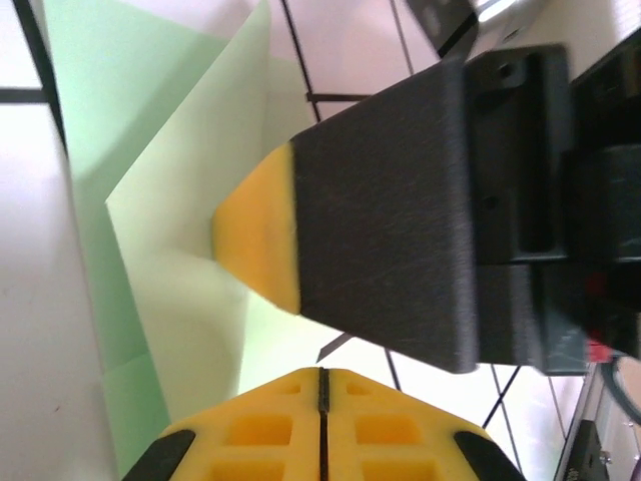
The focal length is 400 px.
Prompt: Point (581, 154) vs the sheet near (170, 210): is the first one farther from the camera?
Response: No.

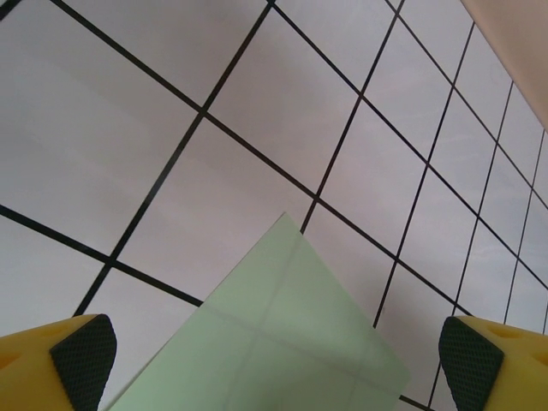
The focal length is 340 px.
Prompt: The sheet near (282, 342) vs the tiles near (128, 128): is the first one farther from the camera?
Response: Yes.

